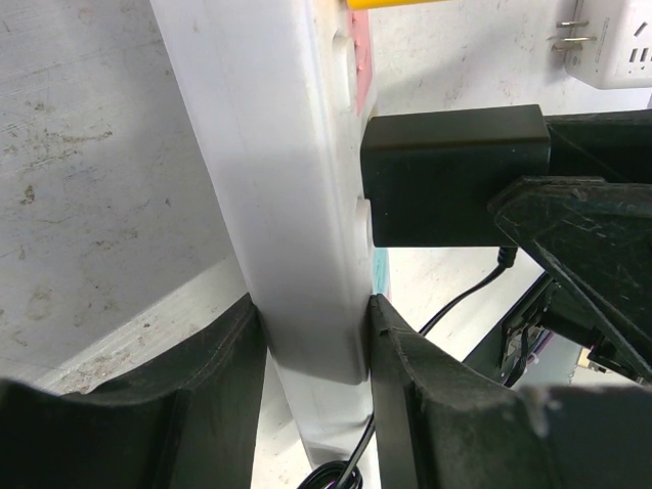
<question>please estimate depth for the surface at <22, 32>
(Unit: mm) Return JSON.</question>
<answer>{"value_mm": 102}</answer>
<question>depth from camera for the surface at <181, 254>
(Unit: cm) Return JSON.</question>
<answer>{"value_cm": 15.4}</answer>
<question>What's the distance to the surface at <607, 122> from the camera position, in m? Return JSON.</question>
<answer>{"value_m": 0.127}</answer>
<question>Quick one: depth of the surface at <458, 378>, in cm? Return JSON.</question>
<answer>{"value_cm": 7.7}</answer>
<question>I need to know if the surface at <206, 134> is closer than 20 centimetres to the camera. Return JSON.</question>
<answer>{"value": true}</answer>
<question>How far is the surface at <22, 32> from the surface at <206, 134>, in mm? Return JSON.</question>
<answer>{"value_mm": 55}</answer>
